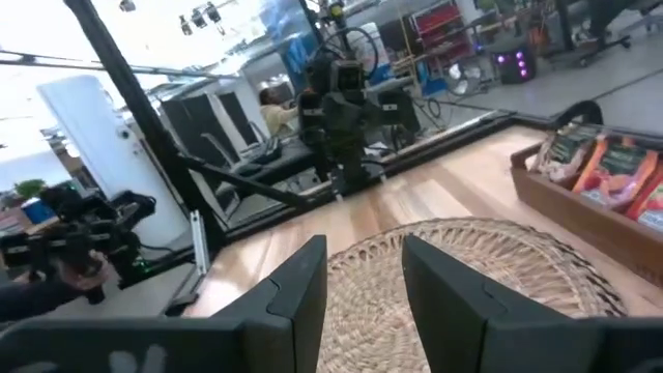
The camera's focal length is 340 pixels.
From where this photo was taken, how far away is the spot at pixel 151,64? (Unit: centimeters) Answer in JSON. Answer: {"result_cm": 396.9}
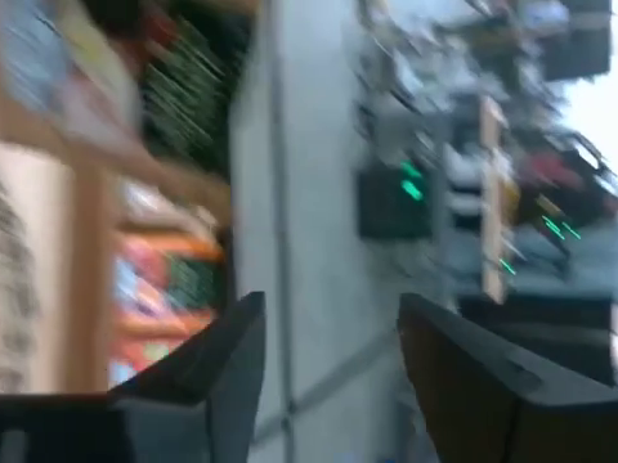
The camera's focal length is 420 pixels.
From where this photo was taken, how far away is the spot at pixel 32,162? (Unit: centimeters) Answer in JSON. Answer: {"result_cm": 28.2}
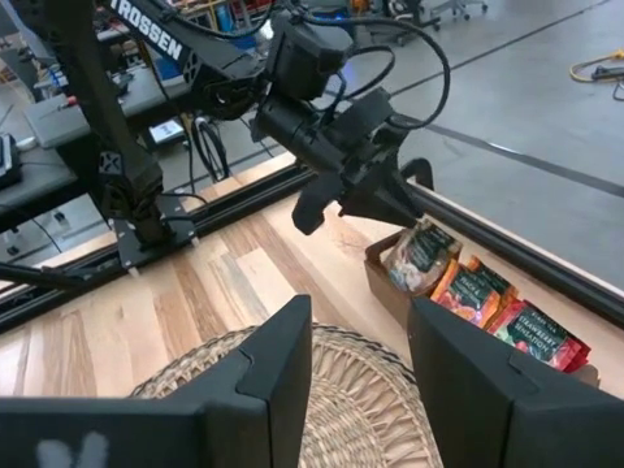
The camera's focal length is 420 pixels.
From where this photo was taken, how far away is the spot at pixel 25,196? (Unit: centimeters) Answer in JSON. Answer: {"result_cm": 89.7}
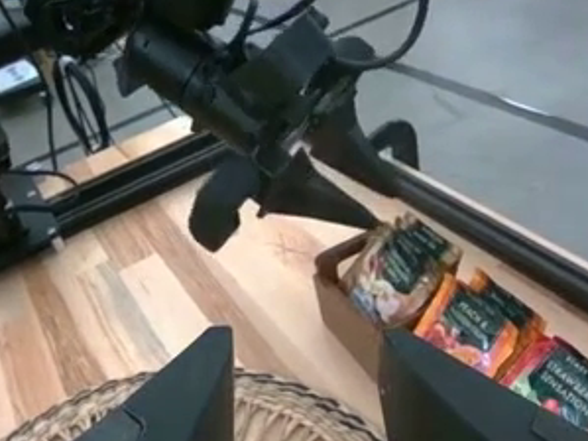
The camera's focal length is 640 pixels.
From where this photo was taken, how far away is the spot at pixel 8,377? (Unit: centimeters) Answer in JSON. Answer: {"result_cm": 53.2}
